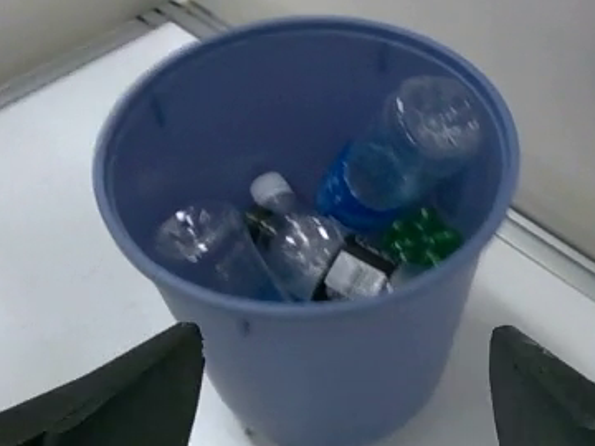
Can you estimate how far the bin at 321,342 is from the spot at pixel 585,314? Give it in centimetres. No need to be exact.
37 centimeters
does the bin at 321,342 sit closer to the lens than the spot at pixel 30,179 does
yes
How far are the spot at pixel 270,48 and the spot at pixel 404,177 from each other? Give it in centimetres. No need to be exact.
14 centimeters
